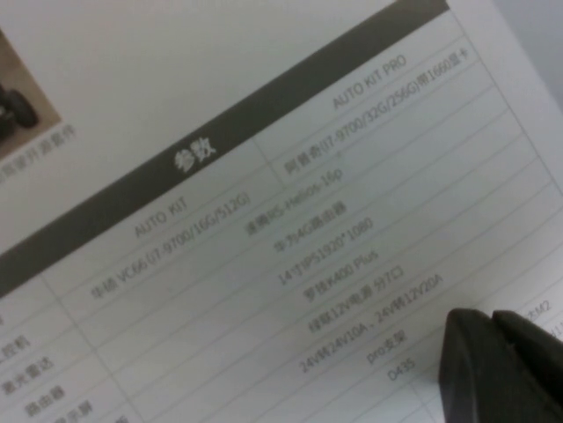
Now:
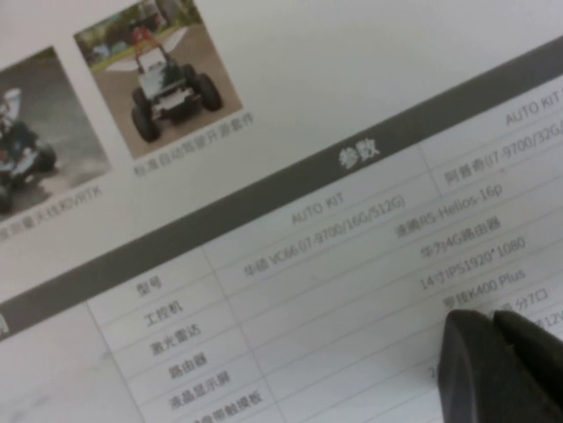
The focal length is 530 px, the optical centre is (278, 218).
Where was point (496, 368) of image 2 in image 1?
on the gripper
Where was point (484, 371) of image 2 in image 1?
on the gripper
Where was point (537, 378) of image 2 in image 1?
on the gripper
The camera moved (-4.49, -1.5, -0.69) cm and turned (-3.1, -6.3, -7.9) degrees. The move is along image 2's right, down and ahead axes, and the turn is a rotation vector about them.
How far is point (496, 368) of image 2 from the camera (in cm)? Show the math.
Same point in image 1: it moves with the camera, so can't triangulate
Depth ~ 8.5 cm
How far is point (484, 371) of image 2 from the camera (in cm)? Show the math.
Same point in image 1: it moves with the camera, so can't triangulate
Depth ~ 8.4 cm
